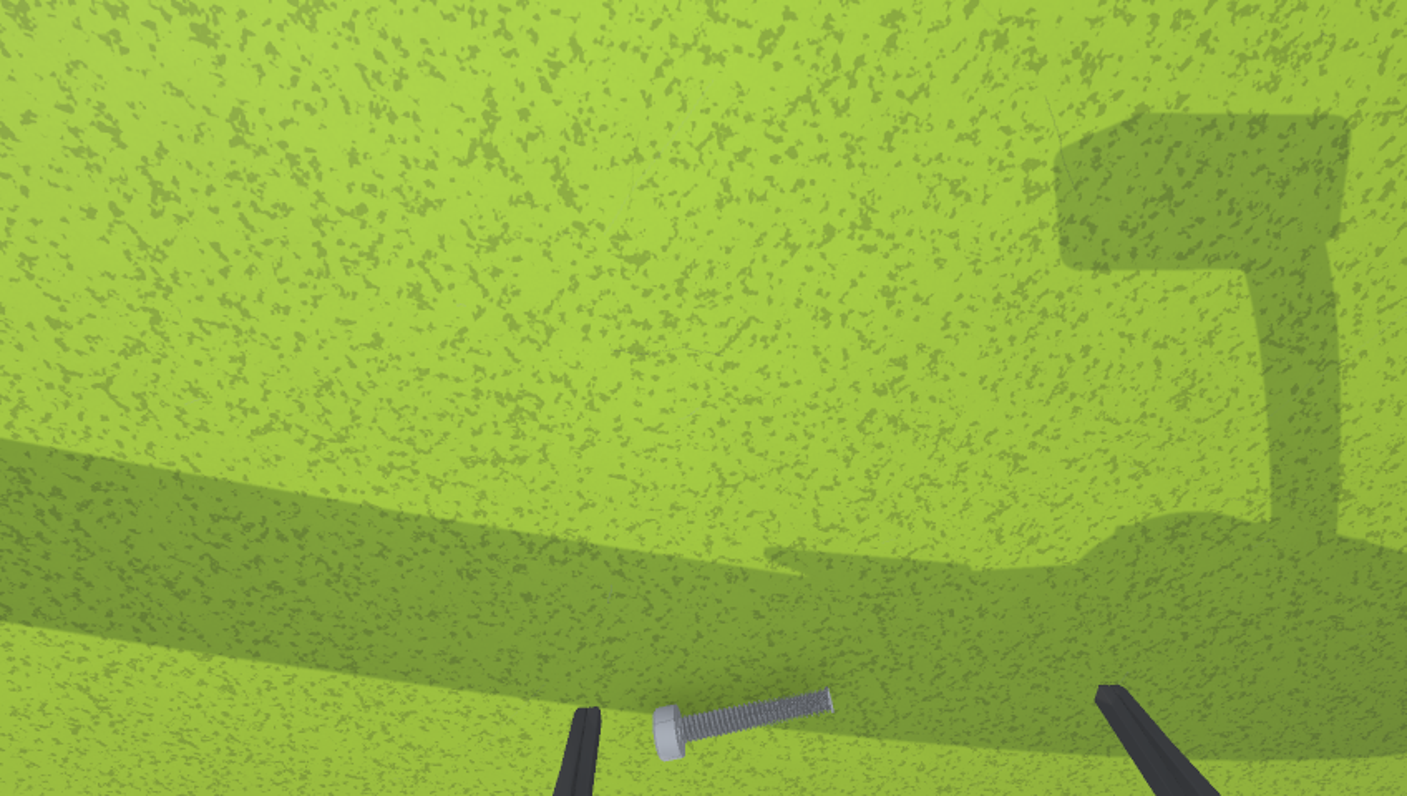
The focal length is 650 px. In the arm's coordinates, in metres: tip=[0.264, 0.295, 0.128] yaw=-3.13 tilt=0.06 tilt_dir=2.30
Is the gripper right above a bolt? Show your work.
Bolt: at (729, 720)
Where the gripper would land: (788, 495)
Offset right in the picture ≈ -0.018 m
Offset up in the picture ≈ -0.079 m
Picture right, in the arm's axes = (cos(yaw), sin(yaw)) = (cos(-3.13), sin(-3.13)) = (-1.000, -0.012)
Picture up, in the arm's axes = (-sin(yaw), cos(yaw)) = (0.012, -1.000)
Move = offset right * picture right + offset up * picture up = -0.018 * (-1.000, -0.012) + (-0.079) * (0.012, -1.000) = (0.017, 0.079) m
Target = tip + move = (0.264, 0.295) + (0.017, 0.079) = (0.281, 0.374) m
Distance to move = sqrt(0.017^2 + 0.079^2) = 0.081 m
Lined up (within 0.02 m)? 0.081 >= 0.02, so no
